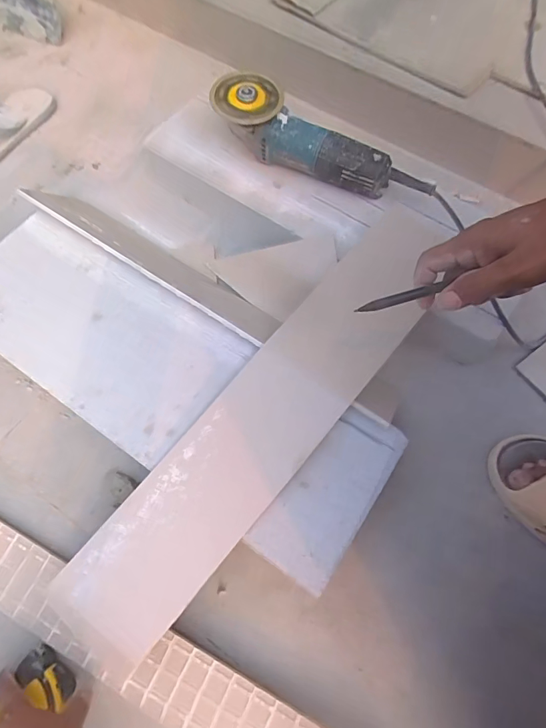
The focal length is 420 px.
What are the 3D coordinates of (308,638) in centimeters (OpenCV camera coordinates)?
(4.1, 31.8, 49.0)

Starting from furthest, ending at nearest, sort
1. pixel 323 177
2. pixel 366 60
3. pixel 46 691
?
pixel 366 60 > pixel 323 177 > pixel 46 691

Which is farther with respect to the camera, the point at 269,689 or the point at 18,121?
the point at 18,121

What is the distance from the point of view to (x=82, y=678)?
0.442 metres

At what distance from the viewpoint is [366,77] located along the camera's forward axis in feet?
2.288

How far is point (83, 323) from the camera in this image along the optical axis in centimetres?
53.7

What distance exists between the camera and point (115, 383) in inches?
19.95

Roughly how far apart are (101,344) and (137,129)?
0.432m

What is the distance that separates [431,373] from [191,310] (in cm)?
36.3

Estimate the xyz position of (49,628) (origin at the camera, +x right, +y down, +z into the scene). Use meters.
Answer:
(-0.242, 0.285, 0.455)

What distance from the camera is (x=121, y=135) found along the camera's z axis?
0.730 m

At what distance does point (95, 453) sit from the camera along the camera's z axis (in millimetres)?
544

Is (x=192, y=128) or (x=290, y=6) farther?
(x=290, y=6)

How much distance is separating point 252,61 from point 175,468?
82.6 cm

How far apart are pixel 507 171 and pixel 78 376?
2.314ft

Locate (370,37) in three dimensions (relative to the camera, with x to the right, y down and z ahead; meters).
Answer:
(0.159, -0.534, 0.691)

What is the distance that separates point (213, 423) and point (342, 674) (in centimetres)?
31.6

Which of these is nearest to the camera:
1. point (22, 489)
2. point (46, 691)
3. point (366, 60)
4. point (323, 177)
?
point (46, 691)

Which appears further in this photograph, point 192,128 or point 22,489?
point 192,128

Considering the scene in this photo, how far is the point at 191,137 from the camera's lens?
0.643 m

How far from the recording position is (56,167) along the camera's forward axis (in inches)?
28.95

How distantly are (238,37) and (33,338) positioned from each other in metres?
0.701

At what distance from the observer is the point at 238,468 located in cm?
46.6
